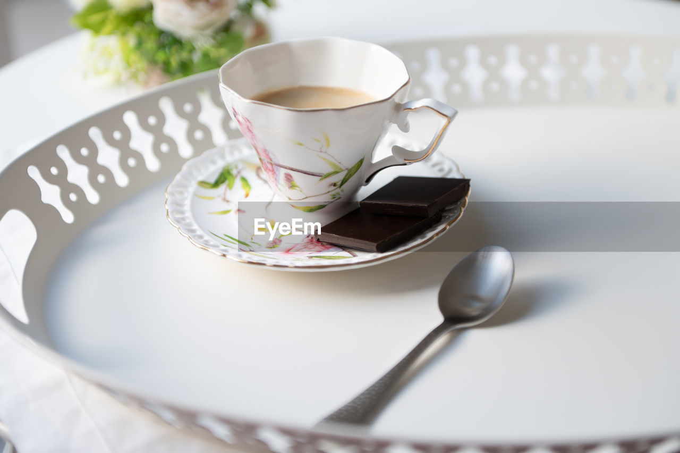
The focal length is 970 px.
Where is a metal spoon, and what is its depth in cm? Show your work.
Pixel: (457, 311)
Edges: (323, 428), (509, 252)
Size in the image = sqrt((509 - 323)**2 + (428 - 252)**2) = 256 px
Real size ~ 10.7 cm
Distance = focal length * real size / size in the image = 970 * 10.7 / 256 = 40.5 cm
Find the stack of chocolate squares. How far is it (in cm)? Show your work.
Pixel: (395, 213)
Edges: (320, 240), (468, 182)
Size in the image = sqrt((468 - 320)**2 + (240 - 182)**2) = 159 px
Real size ~ 7.2 cm
Distance = focal length * real size / size in the image = 970 * 7.2 / 159 = 43.9 cm
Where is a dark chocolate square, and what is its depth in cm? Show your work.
Pixel: (374, 231)
Edges: (314, 236), (441, 218)
Size in the image = sqrt((441 - 314)**2 + (236 - 218)**2) = 128 px
Real size ~ 5.6 cm
Distance = focal length * real size / size in the image = 970 * 5.6 / 128 = 42.4 cm
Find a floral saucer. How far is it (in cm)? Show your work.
Pixel: (245, 181)
Edges: (165, 205), (461, 214)
Size in the image = sqrt((461 - 165)**2 + (214 - 205)**2) = 296 px
Real size ~ 14.2 cm
Distance = focal length * real size / size in the image = 970 * 14.2 / 296 = 46.5 cm
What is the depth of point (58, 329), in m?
0.414
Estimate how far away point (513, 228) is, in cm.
46.6
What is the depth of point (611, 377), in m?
0.378
